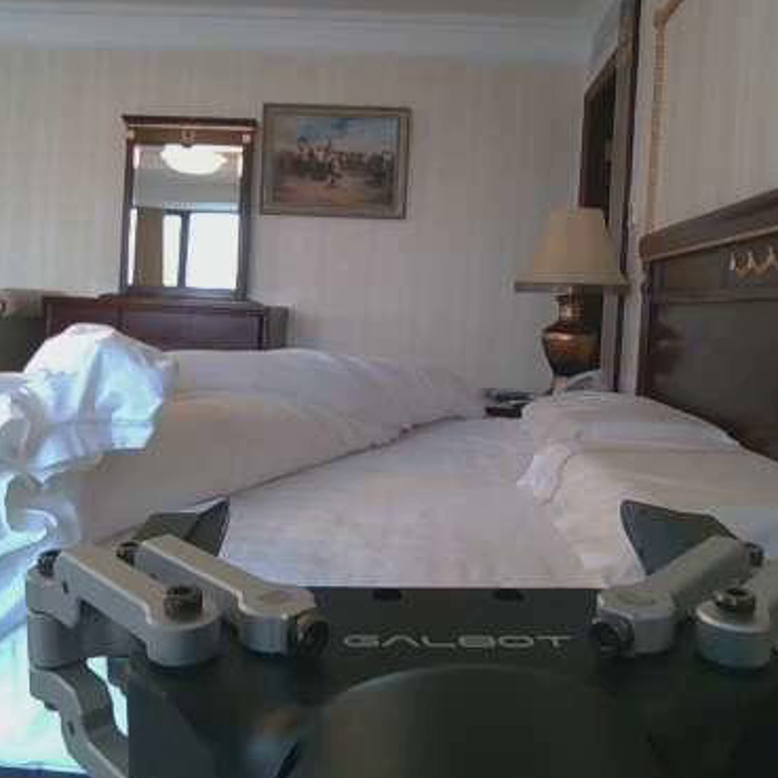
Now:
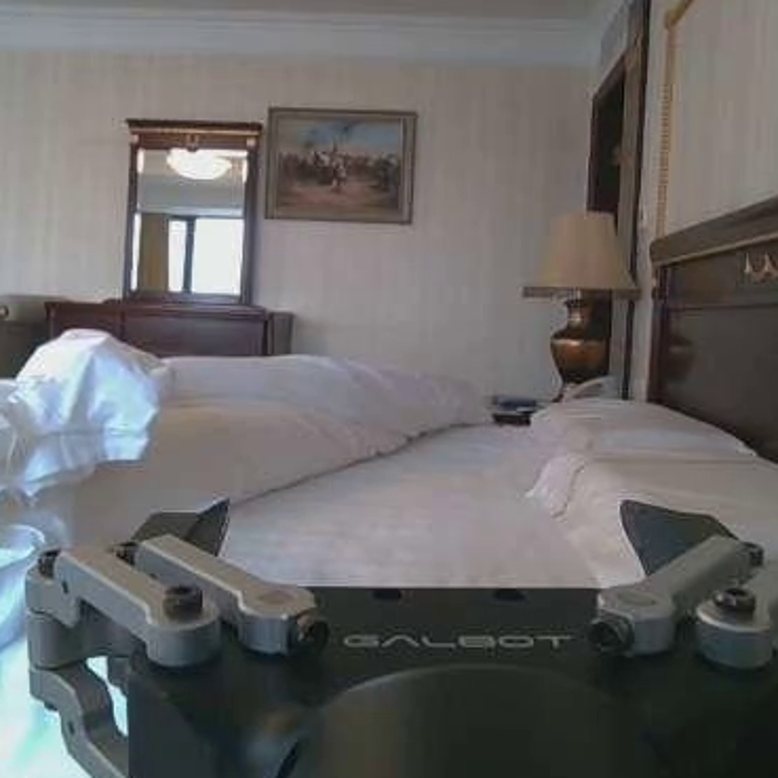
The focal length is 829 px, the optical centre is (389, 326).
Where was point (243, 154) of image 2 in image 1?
[238, 150]
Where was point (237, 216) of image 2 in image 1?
[232, 211]
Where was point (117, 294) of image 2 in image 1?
[113, 288]
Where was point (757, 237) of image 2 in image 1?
[741, 234]
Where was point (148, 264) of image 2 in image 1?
[144, 259]
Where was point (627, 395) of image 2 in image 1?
[617, 388]
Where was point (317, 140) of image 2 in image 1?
[311, 136]
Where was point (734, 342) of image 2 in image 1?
[720, 336]
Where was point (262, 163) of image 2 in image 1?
[257, 158]
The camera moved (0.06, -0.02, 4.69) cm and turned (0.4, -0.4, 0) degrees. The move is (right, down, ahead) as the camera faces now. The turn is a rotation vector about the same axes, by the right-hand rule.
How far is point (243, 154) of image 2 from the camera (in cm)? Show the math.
In image 1: (238, 150)
Lens distortion: small
With the camera's turn undone = (238, 150) rotated by (-0.4, 0.4, 0) degrees = (244, 156)
Disparity in y = 156 - 154 = 2 px, too small to triangulate
Depth ≈ 440.0 cm
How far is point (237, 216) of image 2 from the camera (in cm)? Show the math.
In image 1: (232, 211)
Lens distortion: small
With the camera's turn undone = (232, 211) rotated by (-0.4, 0.4, 0) degrees = (238, 217)
Disparity in x = 238 - 237 = 1 px, too small to triangulate
Depth ≈ 441.8 cm
